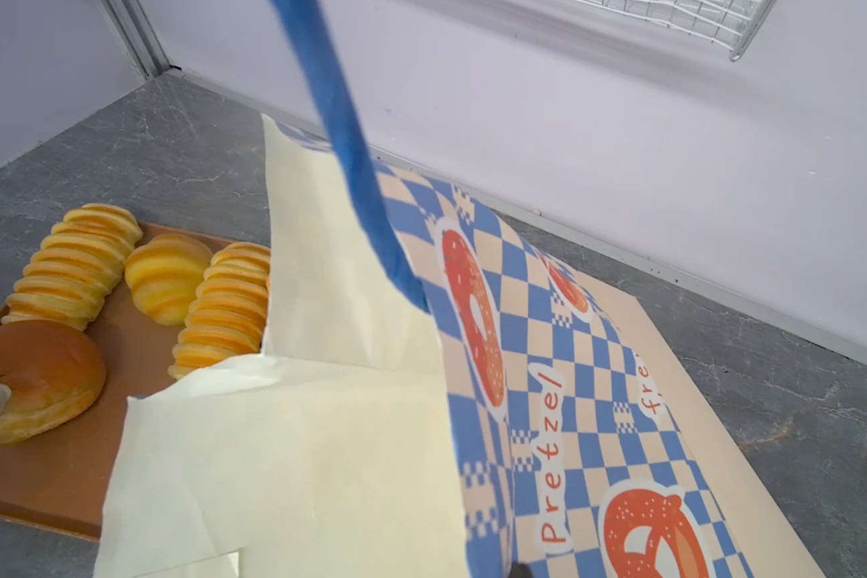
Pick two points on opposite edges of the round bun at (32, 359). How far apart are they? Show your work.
Actual size ≈ 9.2 cm
Edges: (22, 320), (51, 428)
Size in pixels = √((51 − 22)² + (428 − 320)²) = 112 px
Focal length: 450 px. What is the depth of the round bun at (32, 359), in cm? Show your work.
Distance from the camera = focal length × actual size / size in pixels = 450 × 9.2 / 112 = 37.0 cm
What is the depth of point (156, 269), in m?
0.40
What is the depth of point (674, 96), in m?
0.41
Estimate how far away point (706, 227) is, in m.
0.48
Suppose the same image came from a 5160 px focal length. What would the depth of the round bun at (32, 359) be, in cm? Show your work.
Distance from the camera = focal length × actual size / size in pixels = 5160 × 9.2 / 112 = 423.9 cm
